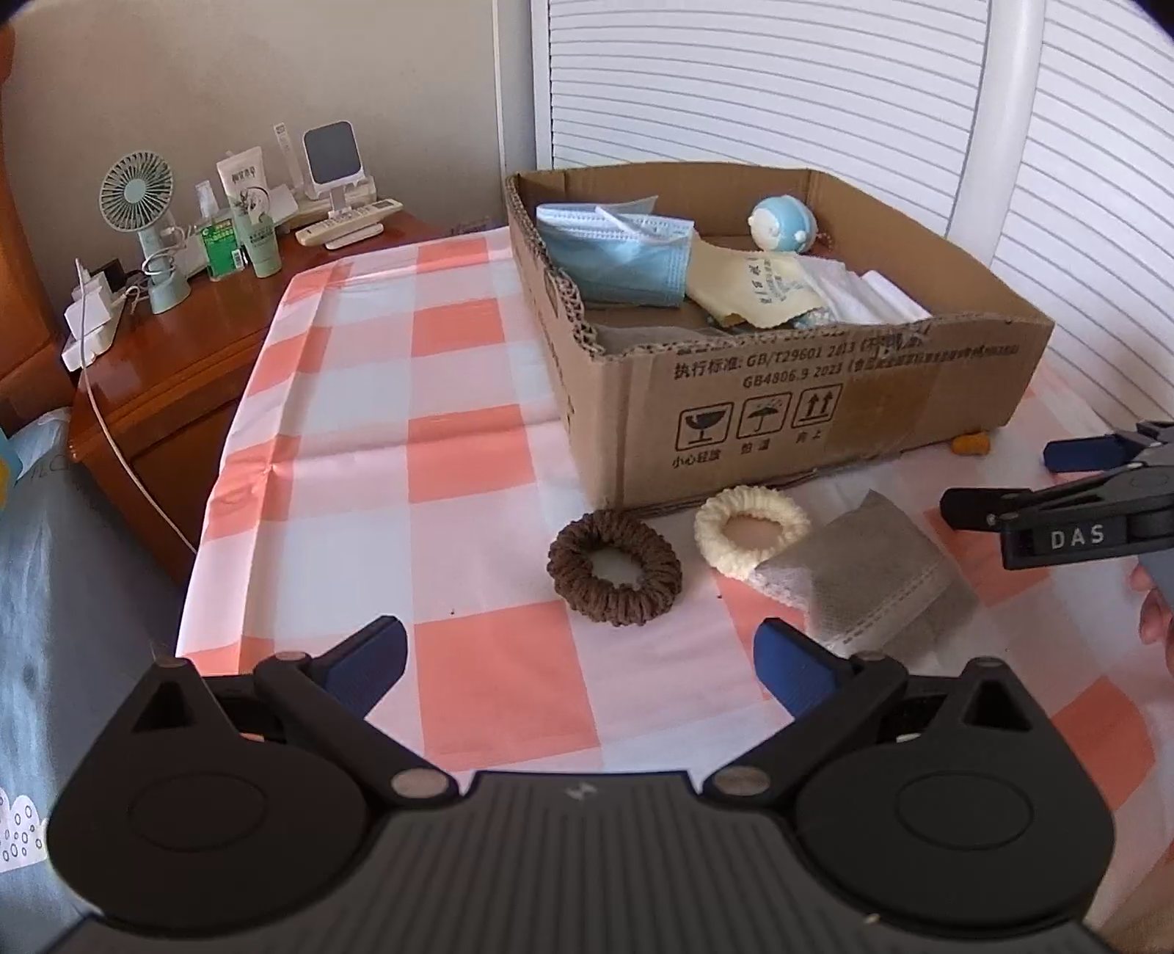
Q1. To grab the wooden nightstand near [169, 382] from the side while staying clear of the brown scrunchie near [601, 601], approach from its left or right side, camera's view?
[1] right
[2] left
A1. [2]

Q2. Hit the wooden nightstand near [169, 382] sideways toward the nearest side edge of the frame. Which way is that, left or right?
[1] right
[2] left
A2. [2]

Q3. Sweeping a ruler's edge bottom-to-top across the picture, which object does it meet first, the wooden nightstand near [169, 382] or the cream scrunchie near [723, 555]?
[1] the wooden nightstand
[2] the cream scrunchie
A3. [2]

